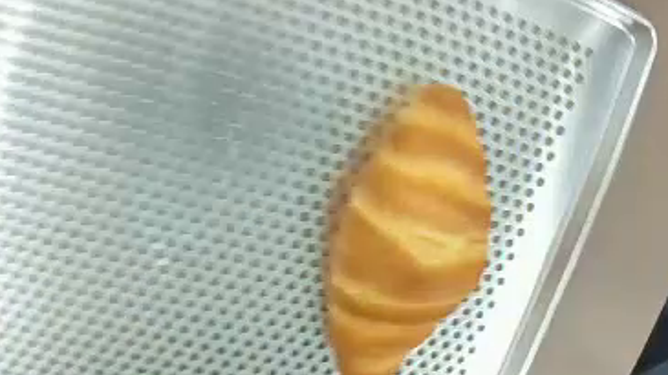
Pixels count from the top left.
Question: width of the golden croissant-shaped bread at x=409, y=238 (inches)? Round it. Reply in plain English.
Answer: The golden croissant-shaped bread at x=409, y=238 measures 3 inches across.

Question: What is the longest dimension of the golden croissant-shaped bread at x=409, y=238 (inches)? Round it. Reply in plain English.
Answer: The physical length of the golden croissant-shaped bread at x=409, y=238 comes to roughly 5 inches.

Question: Where along the depth axis is the golden croissant-shaped bread at x=409, y=238, counting from the camera (inches)? Round it. Reply in plain English.
Answer: In this image, the depth of the golden croissant-shaped bread at x=409, y=238 is roughly 11 inches.

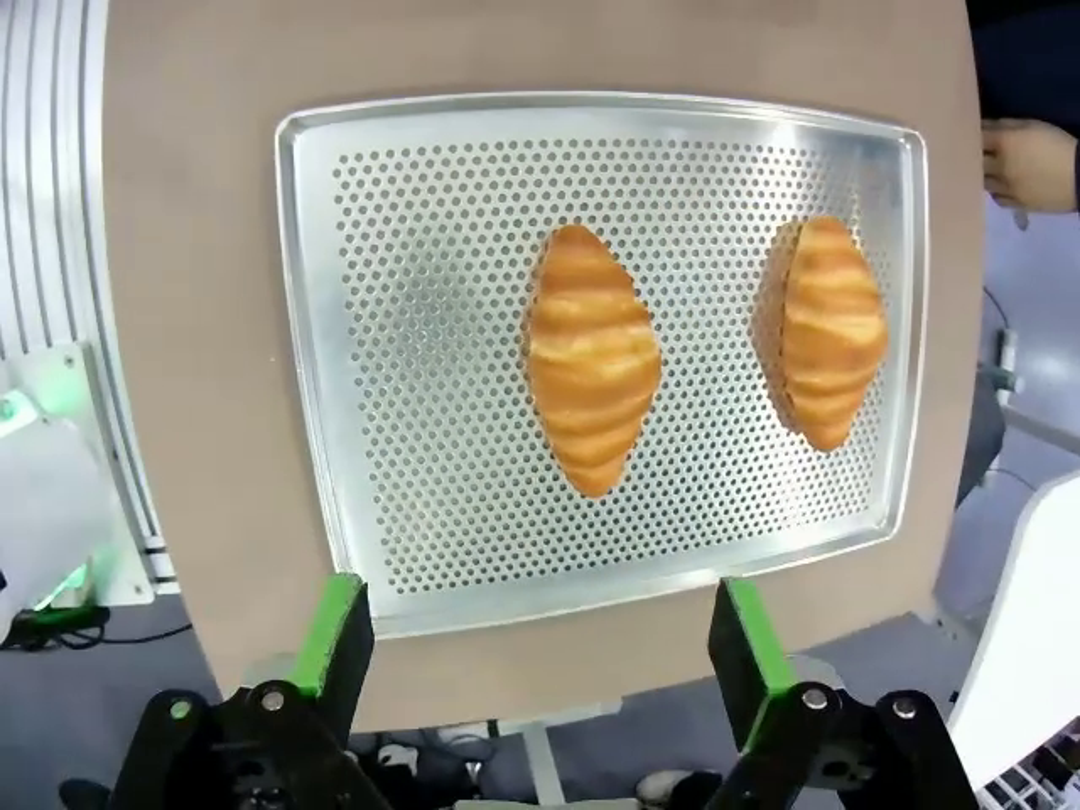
Question: Where along the depth axis is the golden croissant-shaped bread at x=594, y=350, counting from the camera (inches)? Round it. Reply in plain English.
Answer: In this image, the depth of the golden croissant-shaped bread at x=594, y=350 is roughly 12 inches.

